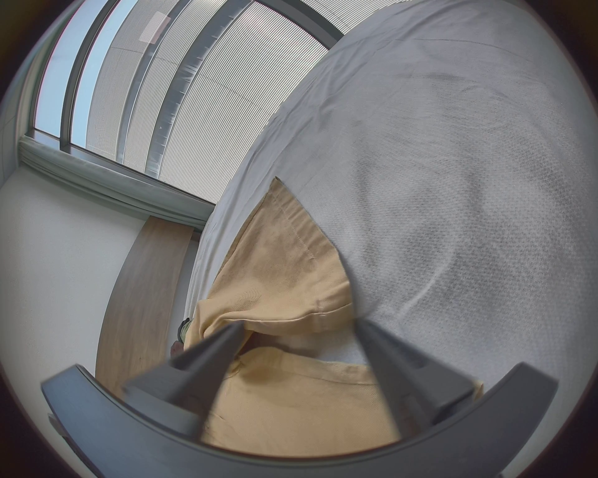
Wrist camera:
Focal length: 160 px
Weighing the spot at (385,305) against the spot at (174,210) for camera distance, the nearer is the spot at (385,305).
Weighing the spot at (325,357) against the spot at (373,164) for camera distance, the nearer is the spot at (325,357).
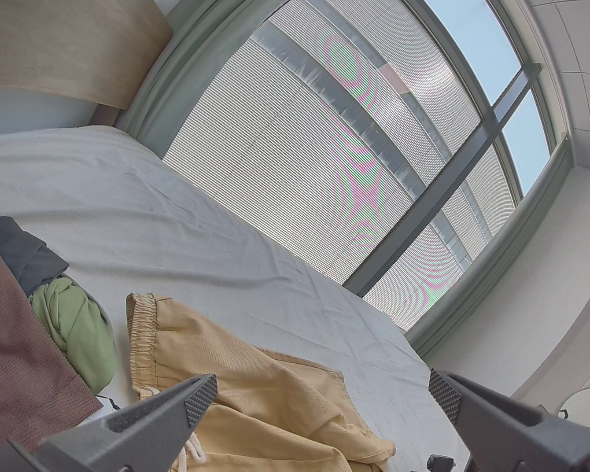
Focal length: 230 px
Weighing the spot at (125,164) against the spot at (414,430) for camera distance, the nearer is the spot at (414,430).
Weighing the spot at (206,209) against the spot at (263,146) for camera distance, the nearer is the spot at (206,209).
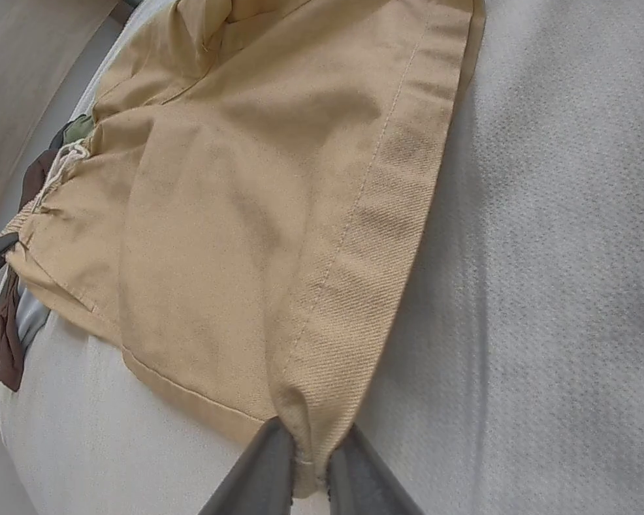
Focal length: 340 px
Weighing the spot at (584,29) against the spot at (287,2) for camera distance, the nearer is the spot at (584,29).
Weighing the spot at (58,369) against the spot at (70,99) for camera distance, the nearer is the spot at (58,369).
